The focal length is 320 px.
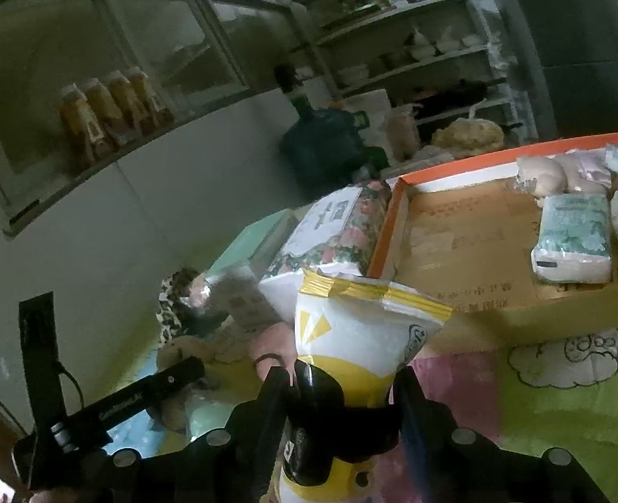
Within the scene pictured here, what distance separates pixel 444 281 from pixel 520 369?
92mm

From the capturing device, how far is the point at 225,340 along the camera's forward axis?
1.009 feet

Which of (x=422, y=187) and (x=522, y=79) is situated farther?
(x=522, y=79)

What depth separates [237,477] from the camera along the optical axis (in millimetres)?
64

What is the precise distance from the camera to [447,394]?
0.149m

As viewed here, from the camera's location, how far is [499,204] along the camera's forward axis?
0.864ft

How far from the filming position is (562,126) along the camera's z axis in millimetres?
1304

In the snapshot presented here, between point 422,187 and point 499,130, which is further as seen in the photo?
point 499,130

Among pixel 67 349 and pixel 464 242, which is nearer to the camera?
pixel 464 242

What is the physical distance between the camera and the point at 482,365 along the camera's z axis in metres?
0.151

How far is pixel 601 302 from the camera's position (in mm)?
110

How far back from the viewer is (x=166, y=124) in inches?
26.01

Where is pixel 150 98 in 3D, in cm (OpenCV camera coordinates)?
(-36.6, -35.7, 62.3)

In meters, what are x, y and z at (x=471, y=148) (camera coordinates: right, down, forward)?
(0.594, -0.405, 1.072)

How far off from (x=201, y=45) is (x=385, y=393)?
130.0cm

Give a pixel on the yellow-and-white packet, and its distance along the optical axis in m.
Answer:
(356, 352), 0.096 m

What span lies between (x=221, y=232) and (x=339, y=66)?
1680 millimetres

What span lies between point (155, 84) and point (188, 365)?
693mm
